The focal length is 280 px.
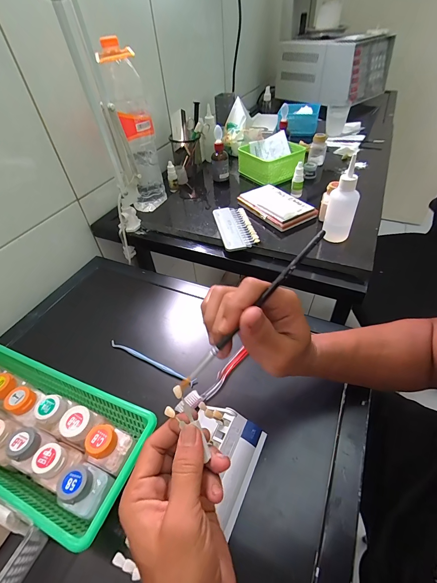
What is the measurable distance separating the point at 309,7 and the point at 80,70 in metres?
1.441

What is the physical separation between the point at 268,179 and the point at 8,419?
0.684 m

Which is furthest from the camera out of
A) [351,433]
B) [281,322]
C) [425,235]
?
[425,235]

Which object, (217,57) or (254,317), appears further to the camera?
(217,57)

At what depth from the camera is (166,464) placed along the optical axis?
260mm

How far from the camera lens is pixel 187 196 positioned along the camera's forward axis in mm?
890

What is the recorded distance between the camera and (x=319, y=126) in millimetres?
1151

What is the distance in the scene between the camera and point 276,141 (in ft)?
2.461

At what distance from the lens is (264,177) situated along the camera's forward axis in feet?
2.311

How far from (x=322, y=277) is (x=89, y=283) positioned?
0.473 metres

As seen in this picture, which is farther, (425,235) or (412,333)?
(425,235)

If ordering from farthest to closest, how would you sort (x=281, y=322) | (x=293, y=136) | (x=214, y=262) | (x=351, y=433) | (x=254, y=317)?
(x=293, y=136), (x=214, y=262), (x=351, y=433), (x=281, y=322), (x=254, y=317)

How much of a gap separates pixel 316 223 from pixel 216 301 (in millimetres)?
395

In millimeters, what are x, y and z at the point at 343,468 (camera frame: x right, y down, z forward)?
(146, 207, 329)

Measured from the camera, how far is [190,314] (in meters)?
0.553

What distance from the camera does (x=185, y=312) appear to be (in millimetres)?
556

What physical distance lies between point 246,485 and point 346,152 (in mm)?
872

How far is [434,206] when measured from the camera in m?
1.050

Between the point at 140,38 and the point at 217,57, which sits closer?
the point at 140,38

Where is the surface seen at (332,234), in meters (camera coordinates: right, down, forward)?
(0.207, -0.103, 0.511)

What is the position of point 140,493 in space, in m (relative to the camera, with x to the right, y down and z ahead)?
(-0.063, 0.163, 0.226)

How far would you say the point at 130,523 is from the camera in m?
0.214

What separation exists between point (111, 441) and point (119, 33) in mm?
1229
